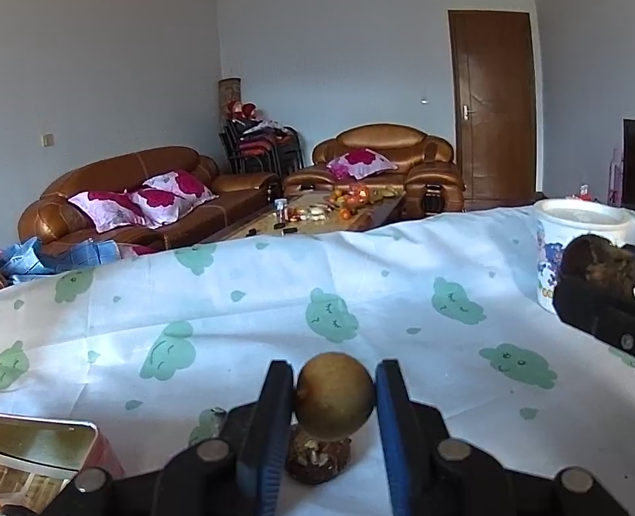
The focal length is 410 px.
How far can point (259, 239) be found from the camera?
408 millimetres

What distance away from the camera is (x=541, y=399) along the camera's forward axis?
230 millimetres

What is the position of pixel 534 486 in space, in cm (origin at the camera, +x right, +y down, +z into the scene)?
(4.4, 4.6, 6.5)

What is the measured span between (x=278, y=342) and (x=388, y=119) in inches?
162.07

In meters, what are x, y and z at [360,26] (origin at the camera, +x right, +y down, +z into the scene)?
(0.431, -2.469, 3.832)

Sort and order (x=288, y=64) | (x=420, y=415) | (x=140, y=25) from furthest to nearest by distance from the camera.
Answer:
(x=288, y=64) → (x=140, y=25) → (x=420, y=415)

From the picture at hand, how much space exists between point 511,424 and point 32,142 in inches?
117.50

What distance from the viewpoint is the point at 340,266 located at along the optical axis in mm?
394

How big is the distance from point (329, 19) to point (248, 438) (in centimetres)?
462.9

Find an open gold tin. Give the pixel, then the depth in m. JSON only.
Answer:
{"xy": [12, 431], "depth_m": 0.182}

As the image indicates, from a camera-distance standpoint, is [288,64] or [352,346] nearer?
[352,346]

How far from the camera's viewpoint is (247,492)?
70mm

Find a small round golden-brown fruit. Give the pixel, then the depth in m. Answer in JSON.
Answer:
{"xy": [336, 398], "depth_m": 0.109}

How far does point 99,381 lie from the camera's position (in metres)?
0.294

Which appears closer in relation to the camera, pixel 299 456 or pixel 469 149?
pixel 299 456

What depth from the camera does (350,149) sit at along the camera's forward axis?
3824 millimetres

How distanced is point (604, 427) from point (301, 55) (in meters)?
4.559

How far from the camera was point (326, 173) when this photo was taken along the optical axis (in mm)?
3469

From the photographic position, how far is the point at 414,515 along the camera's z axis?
6.4cm
